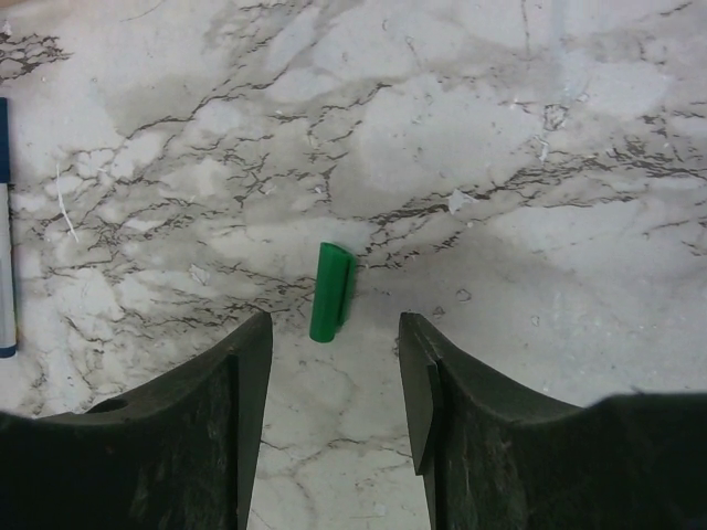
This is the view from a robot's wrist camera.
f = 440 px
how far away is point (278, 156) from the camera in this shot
18.0 cm
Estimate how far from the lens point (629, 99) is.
14.2 cm
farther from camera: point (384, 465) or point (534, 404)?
point (384, 465)
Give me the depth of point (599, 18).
13.9 cm
